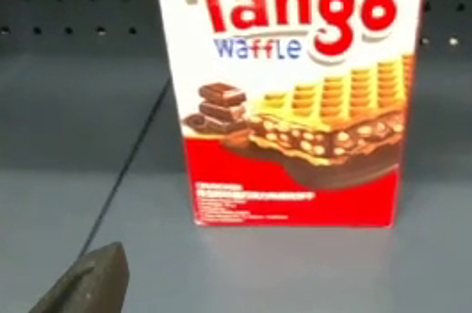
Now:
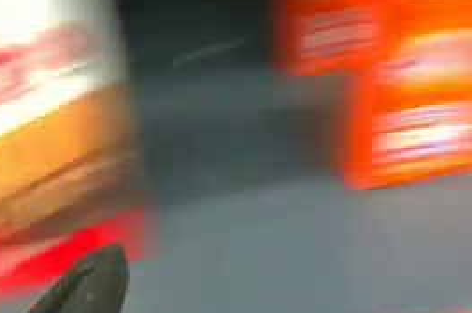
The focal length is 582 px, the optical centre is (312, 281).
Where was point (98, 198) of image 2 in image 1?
[381, 158]
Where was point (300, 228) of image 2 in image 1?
out of view
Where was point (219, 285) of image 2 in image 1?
out of view
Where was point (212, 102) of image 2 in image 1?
out of view
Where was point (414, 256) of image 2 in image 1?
out of view
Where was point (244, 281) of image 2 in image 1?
out of view
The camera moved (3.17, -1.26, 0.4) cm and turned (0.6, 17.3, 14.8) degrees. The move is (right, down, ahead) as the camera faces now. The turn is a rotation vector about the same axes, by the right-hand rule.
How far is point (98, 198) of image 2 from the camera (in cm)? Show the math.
Same point in image 1: (381, 158)
Lens distortion: small
With the camera's turn undone = (381, 158) rotated by (-0.6, -17.3, -14.8) degrees = (172, 171)
Shift in x = 172 - 98 = 74 px
Pixels from centre = 172 - 312 = -140 px
Depth = (focal length · move right - pixels from centre · move ahead) / shift = (582 · 3.17 - (-140) · 0.4) / 74 = (1844.94 - (-56)) / 74 = 1900.94 / 74 = 25.7 cm
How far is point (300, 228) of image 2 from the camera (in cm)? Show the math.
Same point in image 1: out of view, so can't triangulate
Estimated depth ≈ 30.1 cm
